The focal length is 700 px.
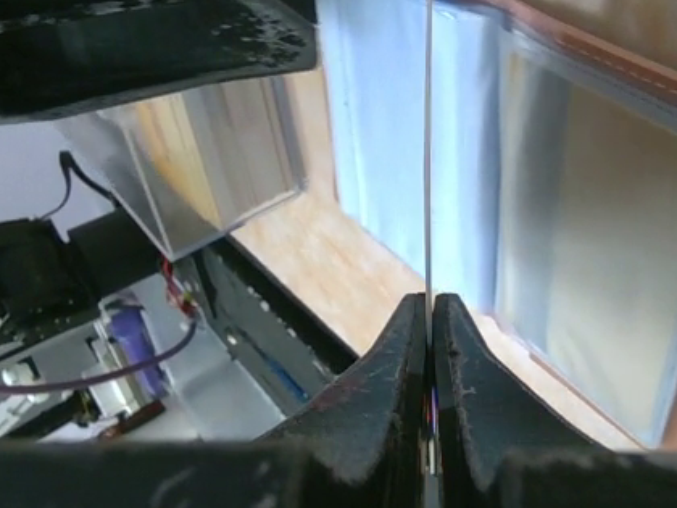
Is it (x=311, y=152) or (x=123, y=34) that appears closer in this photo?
(x=123, y=34)

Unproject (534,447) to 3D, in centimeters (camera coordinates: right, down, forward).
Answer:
(2.0, 2.0, 7.2)

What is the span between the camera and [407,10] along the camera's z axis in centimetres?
17.4

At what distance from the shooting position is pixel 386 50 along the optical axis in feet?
0.62

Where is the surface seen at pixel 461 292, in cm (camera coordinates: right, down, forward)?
(3.8, 1.2, 21.1)

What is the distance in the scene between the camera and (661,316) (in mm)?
147

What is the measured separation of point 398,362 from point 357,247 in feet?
0.61

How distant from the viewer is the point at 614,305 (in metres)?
0.16

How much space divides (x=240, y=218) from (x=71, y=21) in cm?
12.8

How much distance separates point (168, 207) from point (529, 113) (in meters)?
0.18

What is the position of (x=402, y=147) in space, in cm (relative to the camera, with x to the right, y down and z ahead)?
(1.9, -3.2, 20.5)

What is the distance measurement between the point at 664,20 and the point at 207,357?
2.146ft

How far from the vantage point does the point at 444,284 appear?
0.22 meters

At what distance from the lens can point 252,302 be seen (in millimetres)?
477

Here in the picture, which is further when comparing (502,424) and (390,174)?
(390,174)

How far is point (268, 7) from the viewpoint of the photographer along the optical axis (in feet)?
0.59

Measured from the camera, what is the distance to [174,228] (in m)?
0.30

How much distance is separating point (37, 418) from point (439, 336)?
1560 mm

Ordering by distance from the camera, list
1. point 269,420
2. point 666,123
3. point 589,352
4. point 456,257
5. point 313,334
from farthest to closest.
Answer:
point 269,420 > point 313,334 > point 456,257 > point 589,352 > point 666,123

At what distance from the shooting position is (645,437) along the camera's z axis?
170 mm

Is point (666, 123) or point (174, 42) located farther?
point (174, 42)

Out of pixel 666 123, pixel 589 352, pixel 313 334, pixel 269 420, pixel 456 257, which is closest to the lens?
pixel 666 123

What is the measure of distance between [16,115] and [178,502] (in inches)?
6.64
